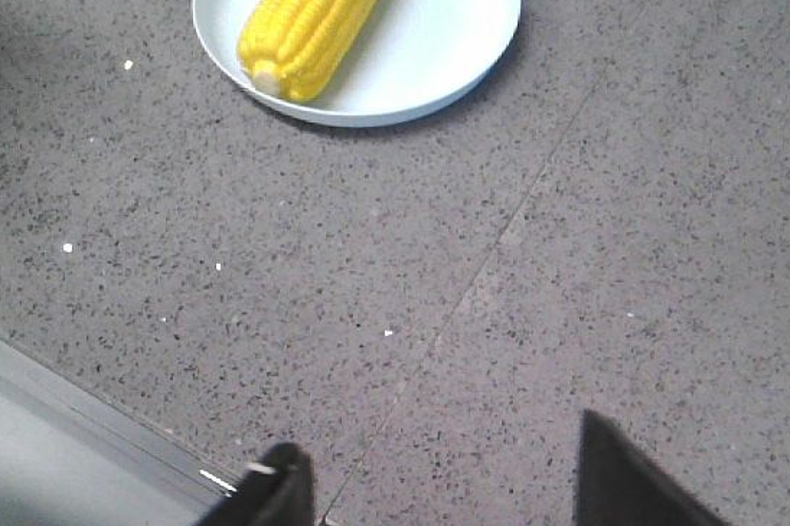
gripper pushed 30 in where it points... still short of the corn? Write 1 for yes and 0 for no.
0
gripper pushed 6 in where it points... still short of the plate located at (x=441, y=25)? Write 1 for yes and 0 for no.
1
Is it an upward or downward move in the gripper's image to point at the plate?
Up.
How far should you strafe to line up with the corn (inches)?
2.8 in left.
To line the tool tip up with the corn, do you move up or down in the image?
Up.
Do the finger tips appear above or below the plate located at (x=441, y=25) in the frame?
Below.
